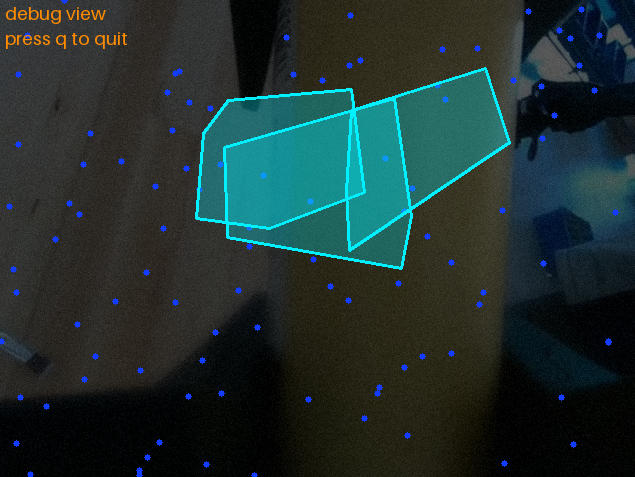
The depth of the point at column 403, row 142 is 6.6 cm.
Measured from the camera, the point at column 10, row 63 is 28.3 cm away.
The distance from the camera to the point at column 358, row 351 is 6.6 cm.
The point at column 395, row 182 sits 6.6 cm from the camera.
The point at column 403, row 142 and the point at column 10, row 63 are 32.2 cm apart.
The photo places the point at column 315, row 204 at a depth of 6.9 cm.
